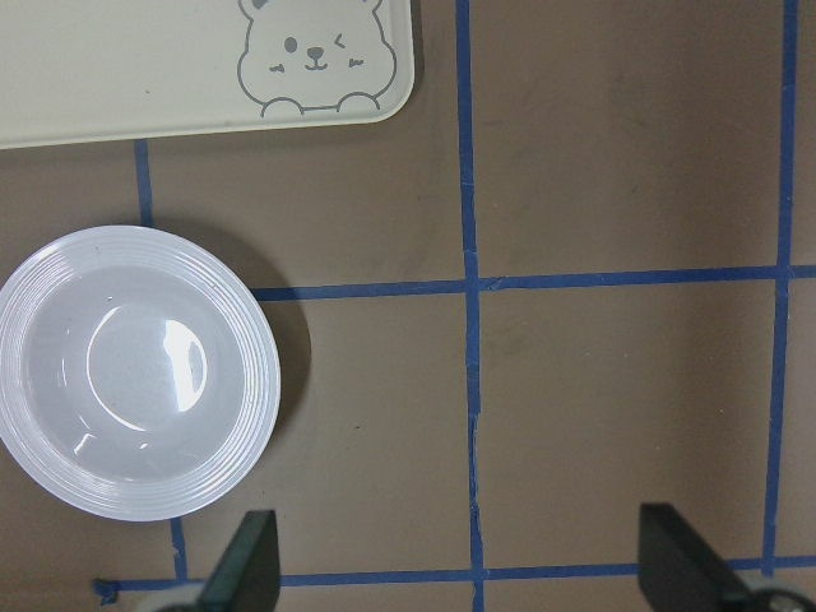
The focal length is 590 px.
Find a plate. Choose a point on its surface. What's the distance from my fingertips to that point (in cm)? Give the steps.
Where the fingertips would meet: at (454, 519), depth ~ 16.0 cm
Plate: at (255, 370), depth ~ 43.8 cm
Forward = object depth - fingertip depth = 43.8 - 16.0 = 27.8 cm
Right of the fingertips ~ -12.6 cm
Down from the fingertips ~ -1.0 cm
Distance = sqrt(forward**2 + right**2 + down**2) = sqrt(27.8**2 + (-12.6)**2 + (-1.0)**2) = 30.5 cm
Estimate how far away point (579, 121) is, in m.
0.435
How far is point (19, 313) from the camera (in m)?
0.430
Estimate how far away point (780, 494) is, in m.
0.476
